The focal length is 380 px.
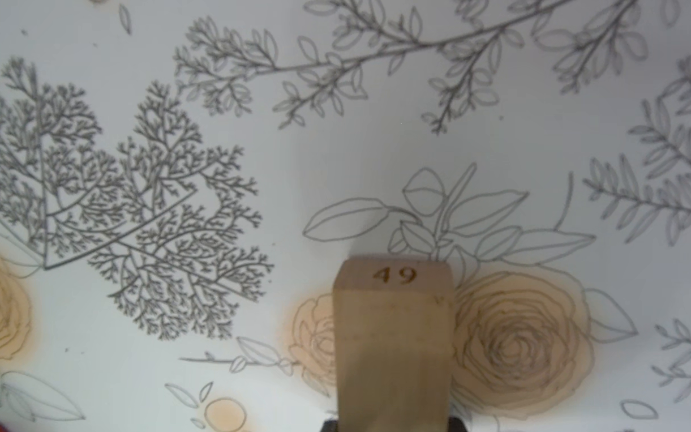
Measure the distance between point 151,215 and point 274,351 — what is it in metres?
0.044

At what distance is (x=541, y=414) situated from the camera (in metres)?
0.092

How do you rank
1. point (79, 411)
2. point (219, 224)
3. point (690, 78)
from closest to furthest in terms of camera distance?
point (690, 78)
point (219, 224)
point (79, 411)

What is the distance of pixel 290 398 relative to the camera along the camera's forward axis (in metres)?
0.107

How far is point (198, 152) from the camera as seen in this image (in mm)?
92

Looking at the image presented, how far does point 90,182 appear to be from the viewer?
0.100m

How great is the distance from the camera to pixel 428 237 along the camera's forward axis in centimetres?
8.5

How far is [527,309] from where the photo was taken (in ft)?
0.280

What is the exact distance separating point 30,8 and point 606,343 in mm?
147

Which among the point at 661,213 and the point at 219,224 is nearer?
the point at 661,213

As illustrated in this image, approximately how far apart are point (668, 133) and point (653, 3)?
0.075 ft

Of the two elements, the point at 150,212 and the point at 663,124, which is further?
the point at 150,212

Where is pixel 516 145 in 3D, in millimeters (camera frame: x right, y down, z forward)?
(36, -14, 76)

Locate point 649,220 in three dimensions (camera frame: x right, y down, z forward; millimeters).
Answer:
(65, 1, 74)

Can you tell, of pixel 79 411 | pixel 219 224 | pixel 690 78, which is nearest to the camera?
pixel 690 78

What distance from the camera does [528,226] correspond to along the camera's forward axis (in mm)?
80

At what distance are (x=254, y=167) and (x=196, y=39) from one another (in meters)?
0.027

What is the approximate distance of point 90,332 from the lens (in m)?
0.114

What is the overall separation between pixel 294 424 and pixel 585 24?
115 millimetres

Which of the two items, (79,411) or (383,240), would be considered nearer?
(383,240)

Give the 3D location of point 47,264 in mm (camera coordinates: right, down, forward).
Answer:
(-78, 12, 110)

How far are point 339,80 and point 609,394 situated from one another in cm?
9.5

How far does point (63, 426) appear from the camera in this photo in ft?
0.415
